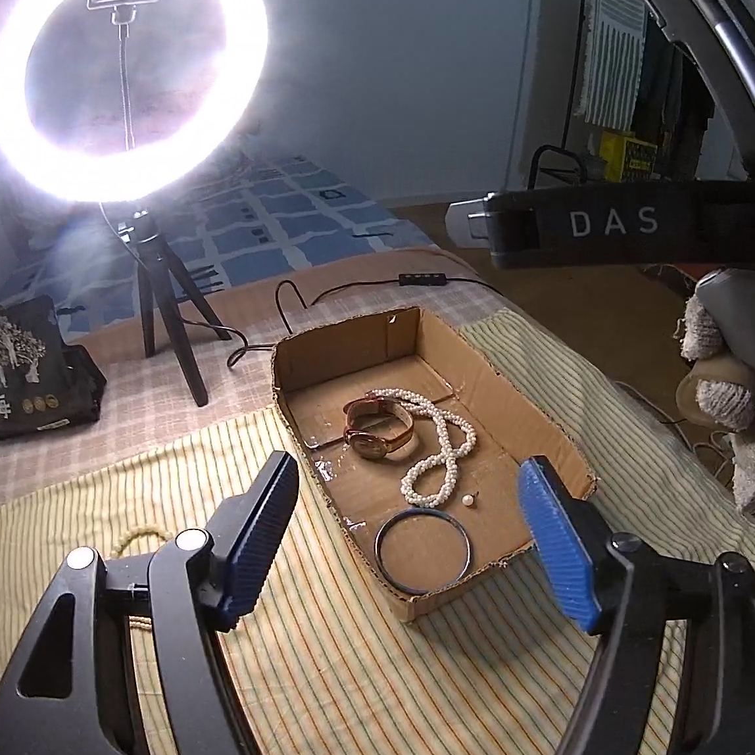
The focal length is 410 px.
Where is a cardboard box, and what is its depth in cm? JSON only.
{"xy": [329, 366], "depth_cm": 40.6}
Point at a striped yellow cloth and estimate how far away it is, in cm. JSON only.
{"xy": [467, 693], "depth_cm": 19.3}
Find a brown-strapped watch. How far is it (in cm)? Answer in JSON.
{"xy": [372, 446], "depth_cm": 33.0}
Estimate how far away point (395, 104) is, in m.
1.558
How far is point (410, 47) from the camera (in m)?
1.399
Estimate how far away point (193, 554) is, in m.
0.072
